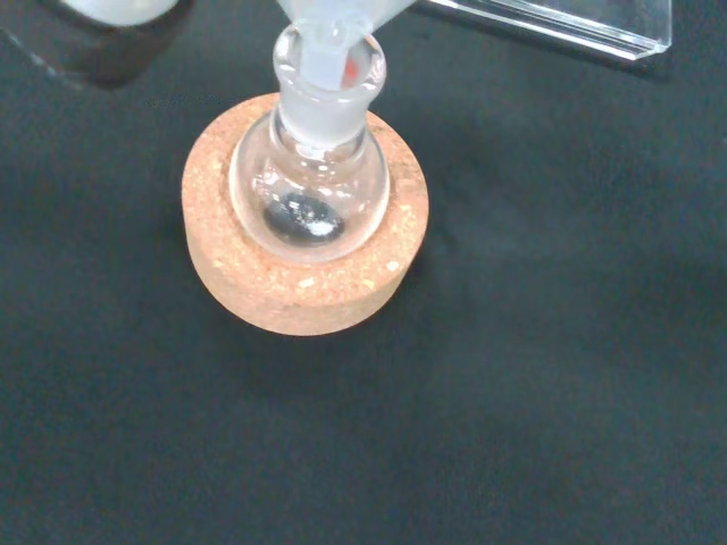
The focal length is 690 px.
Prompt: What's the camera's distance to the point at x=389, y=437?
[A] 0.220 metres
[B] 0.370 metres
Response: A

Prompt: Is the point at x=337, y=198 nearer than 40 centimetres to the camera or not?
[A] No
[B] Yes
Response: B

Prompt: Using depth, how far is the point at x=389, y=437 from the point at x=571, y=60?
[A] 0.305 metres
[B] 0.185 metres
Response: B

